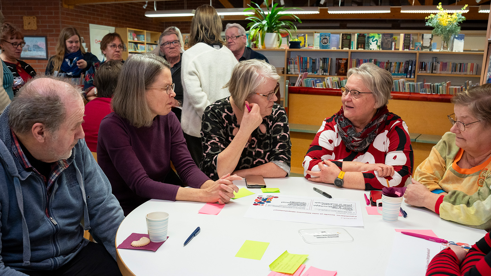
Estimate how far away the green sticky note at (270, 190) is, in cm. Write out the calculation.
Opposite edges: (261, 190), (279, 190)
Real size ≈ 8.7 cm
Size in the image = 279 − 261 = 18 px
Focal length ≈ 330 px
Depth = focal length × real size ÷ size in the image = 330 × 8.7 ÷ 18 = 159.5 cm
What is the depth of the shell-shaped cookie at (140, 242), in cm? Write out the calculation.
Opposite edges: (132, 246), (149, 238)
Real size ≈ 6.0 cm
Size in the image = √((149 − 132)² + (246 − 238)²) = 19 px
Depth = focal length × real size ÷ size in the image = 330 × 6.0 ÷ 19 = 104.2 cm
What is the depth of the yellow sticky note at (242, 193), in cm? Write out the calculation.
Opposite edges: (231, 198), (254, 193)
Real size ≈ 11.0 cm
Size in the image = √((254 − 231)² + (198 − 193)²) = 24 px
Depth = focal length × real size ÷ size in the image = 330 × 11.0 ÷ 24 = 151.2 cm
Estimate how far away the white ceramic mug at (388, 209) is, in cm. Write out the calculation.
Opposite edges: (390, 196), (390, 222)
Real size ≈ 9.8 cm
Size in the image = 222 − 196 = 26 px
Depth = focal length × real size ÷ size in the image = 330 × 9.8 ÷ 26 = 124.4 cm
